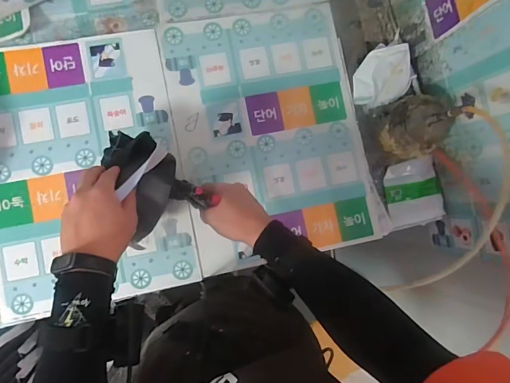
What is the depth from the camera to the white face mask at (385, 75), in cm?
78.2
